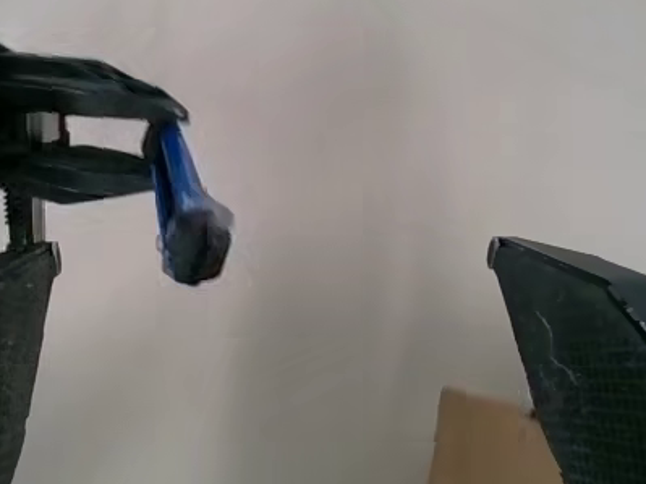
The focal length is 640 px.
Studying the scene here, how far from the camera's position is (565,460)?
0.09 metres

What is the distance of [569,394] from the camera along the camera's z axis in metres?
0.09

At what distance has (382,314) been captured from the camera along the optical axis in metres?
0.29

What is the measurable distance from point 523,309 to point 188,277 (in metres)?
0.07

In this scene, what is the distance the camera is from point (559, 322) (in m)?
0.09

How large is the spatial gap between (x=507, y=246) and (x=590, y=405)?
31 millimetres

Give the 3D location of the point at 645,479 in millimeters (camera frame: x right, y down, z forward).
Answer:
(33, 25, 72)

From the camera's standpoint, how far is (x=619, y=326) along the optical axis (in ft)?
0.24

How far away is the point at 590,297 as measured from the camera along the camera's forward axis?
0.08 m

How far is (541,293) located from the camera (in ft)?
0.30

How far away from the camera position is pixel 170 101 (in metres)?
0.19

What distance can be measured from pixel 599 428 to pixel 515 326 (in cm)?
2.3

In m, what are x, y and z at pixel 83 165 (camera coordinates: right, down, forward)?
(-0.075, -0.024, 0.193)

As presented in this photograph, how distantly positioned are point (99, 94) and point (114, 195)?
31mm

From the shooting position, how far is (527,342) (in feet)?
0.32

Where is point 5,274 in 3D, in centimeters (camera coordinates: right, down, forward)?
(-4.1, 0.4, 7.8)

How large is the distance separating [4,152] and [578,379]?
18.5 cm
